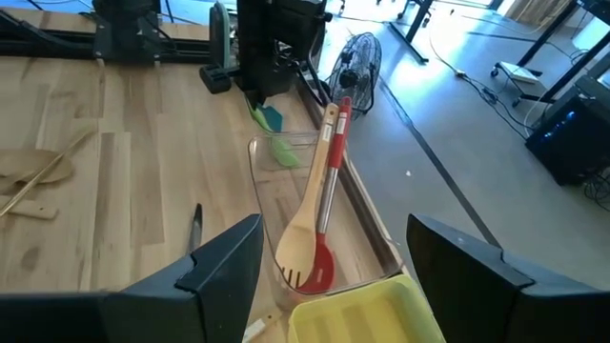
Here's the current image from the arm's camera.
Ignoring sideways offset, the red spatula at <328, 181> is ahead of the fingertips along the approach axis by 35.9cm.
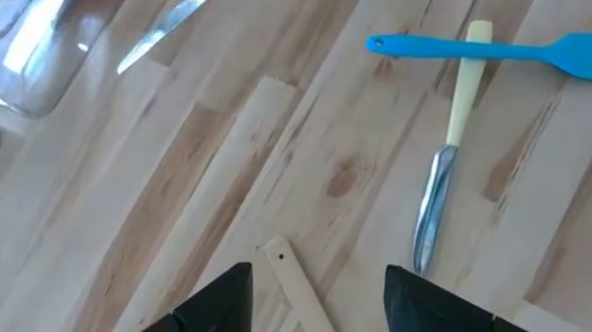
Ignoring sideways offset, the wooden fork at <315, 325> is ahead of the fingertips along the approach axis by 15.9cm.
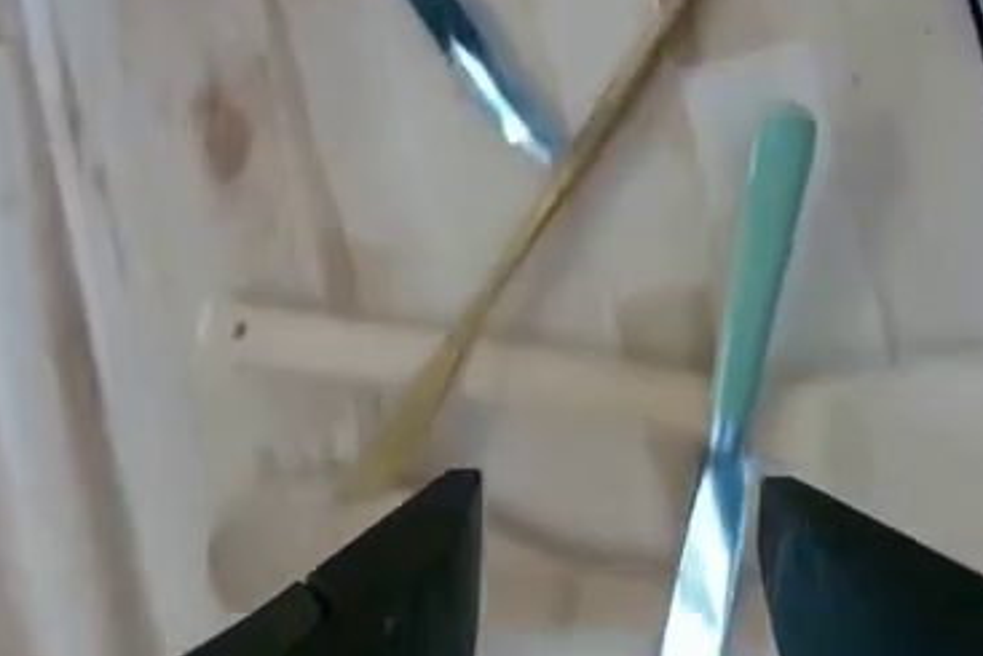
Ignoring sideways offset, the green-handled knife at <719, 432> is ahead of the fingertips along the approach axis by 15.3cm.
